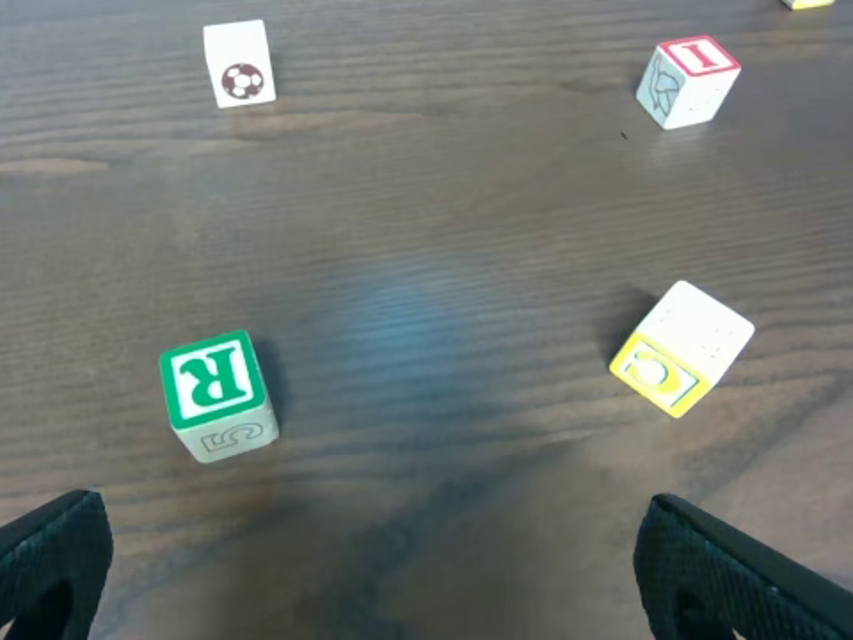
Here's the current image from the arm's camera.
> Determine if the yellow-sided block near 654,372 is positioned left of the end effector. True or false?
False.
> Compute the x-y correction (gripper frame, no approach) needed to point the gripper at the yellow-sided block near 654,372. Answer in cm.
10.0 cm to the right, then 3.2 cm down.
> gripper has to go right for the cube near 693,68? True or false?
True.
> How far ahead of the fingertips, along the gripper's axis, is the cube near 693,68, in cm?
22.5 cm.
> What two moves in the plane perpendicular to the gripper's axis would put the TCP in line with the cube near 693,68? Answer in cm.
15.4 cm to the right, then 6.0 cm up.
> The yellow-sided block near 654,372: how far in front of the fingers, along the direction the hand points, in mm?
101 mm.
